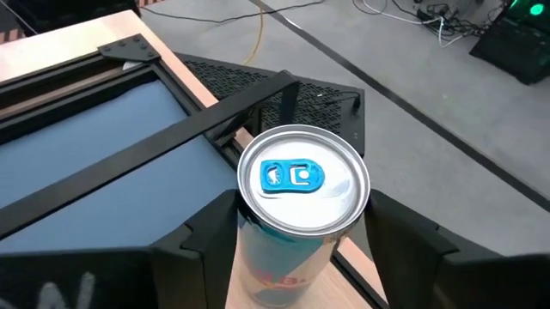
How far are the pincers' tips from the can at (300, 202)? 11 millimeters
